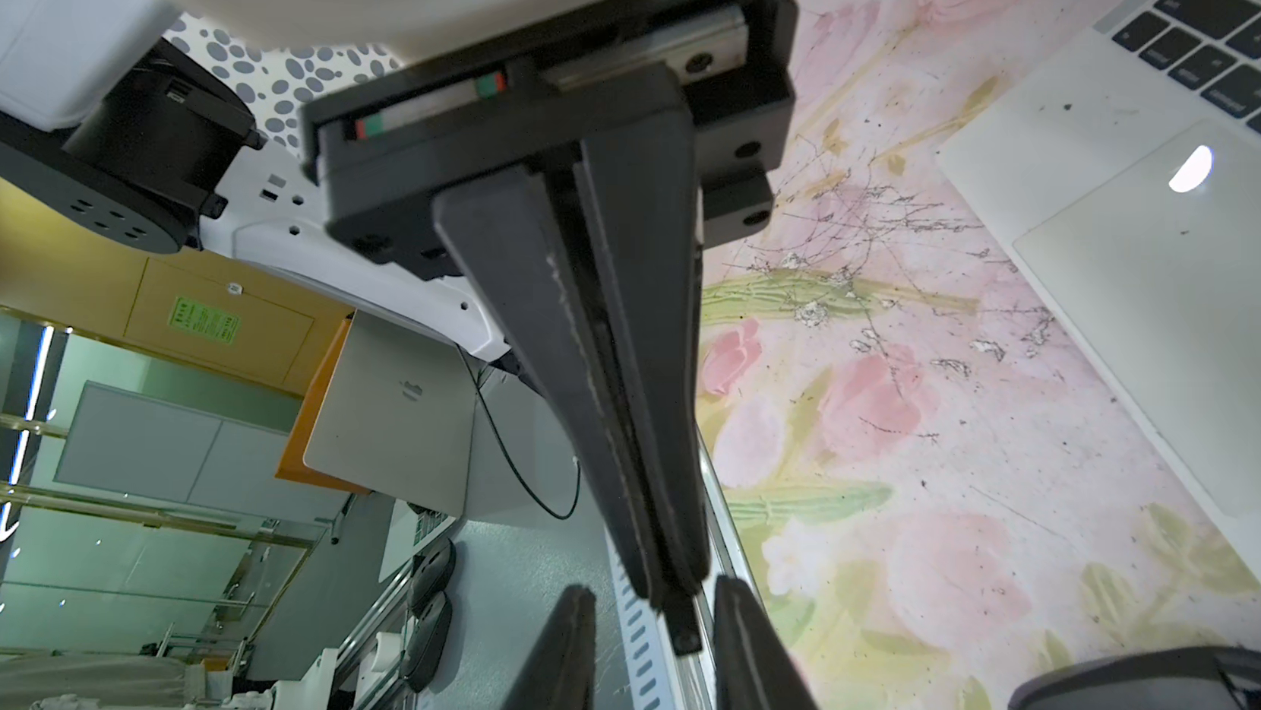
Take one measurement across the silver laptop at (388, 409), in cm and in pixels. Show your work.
Actual size ≈ 20.6 cm
Edges: (328, 387), (470, 439)
Size in pixels = √((470 - 328)² + (439 - 387)²) = 151 px
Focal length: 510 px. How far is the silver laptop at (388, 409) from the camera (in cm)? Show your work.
Distance from the camera = focal length × actual size / size in pixels = 510 × 20.6 / 151 = 69.6 cm
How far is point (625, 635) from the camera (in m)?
0.393
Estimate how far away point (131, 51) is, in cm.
21.8
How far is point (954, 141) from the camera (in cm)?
31.4
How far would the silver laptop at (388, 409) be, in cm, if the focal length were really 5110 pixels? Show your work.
Distance from the camera = focal length × actual size / size in pixels = 5110 × 20.6 / 151 = 697.1 cm
